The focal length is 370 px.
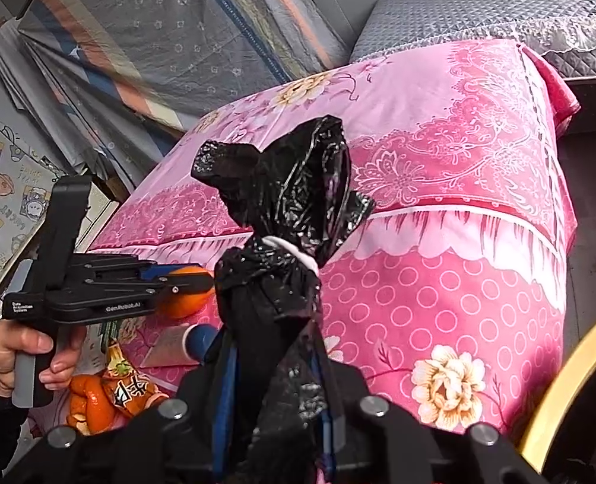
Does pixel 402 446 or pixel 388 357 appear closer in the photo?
pixel 402 446

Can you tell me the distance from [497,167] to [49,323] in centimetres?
39.2

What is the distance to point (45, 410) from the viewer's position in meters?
0.37

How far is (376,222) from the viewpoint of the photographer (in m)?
0.30

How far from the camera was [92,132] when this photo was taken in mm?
2065

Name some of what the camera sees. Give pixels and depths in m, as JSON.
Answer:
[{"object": "wrapper", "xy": [119, 394], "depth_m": 0.261}]

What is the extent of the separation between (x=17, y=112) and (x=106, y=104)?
0.99 meters

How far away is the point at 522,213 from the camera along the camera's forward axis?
9.93 inches

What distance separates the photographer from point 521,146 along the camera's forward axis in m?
0.30

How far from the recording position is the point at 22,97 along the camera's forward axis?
195.8 centimetres

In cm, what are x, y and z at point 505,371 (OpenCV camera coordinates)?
(13.1, 7.9, 19.1)

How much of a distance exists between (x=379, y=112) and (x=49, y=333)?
1.393ft

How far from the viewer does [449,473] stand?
6.7 centimetres

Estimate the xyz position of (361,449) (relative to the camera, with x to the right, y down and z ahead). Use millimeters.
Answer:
(15, 47, 72)

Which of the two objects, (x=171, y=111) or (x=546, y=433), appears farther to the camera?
(x=171, y=111)

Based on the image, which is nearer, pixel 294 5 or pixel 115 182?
pixel 294 5

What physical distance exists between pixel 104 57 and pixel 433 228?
2.04m

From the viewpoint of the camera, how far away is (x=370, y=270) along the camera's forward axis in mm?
267
